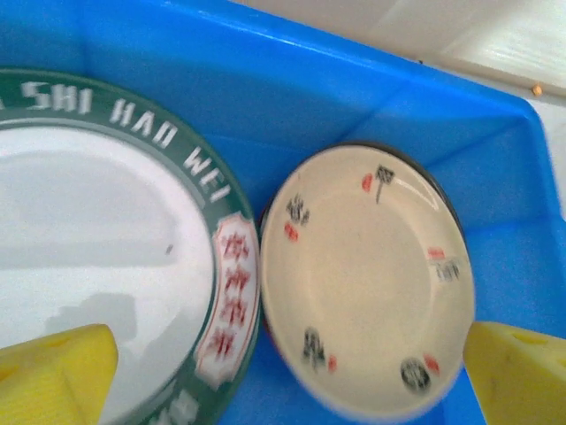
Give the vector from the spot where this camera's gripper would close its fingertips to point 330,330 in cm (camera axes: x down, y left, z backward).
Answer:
(3.2, -2.5, -10.3)

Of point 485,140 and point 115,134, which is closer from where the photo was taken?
point 115,134

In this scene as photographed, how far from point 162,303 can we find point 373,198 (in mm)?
142

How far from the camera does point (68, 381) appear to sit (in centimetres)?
7.6

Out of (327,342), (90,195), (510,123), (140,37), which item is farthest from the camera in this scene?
(510,123)

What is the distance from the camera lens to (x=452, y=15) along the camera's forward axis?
1.003ft

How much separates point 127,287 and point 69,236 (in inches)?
1.37

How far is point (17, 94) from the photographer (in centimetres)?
14.8

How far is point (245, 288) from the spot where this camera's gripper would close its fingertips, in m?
0.079

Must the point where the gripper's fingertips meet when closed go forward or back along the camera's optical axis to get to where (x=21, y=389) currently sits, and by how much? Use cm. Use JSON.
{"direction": "back", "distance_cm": 3.0}

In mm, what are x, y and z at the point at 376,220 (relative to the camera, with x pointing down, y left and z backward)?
(6, -60, -226)

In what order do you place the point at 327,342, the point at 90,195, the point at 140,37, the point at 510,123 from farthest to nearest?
the point at 510,123 → the point at 327,342 → the point at 90,195 → the point at 140,37

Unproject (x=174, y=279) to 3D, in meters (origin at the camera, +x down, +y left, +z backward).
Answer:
(0.033, 0.053, -0.168)

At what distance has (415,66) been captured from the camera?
0.175 metres

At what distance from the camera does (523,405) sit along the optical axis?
0.072m

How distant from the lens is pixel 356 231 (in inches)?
8.63

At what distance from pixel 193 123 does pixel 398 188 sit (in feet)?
0.450

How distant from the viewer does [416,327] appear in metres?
0.219

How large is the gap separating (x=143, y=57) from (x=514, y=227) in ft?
0.746

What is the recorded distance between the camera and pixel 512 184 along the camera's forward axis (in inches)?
8.51

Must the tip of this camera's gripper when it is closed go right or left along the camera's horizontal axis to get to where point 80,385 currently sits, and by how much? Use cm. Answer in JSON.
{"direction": "left", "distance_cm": 4.9}

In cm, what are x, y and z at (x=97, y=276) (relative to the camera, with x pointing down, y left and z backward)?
(3.0, 8.6, -16.0)

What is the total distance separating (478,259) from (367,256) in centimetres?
7.9

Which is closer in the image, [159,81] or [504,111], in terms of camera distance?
[159,81]

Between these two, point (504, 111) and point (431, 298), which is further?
point (431, 298)

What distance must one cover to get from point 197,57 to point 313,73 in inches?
2.12

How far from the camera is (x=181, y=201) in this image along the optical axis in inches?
6.89
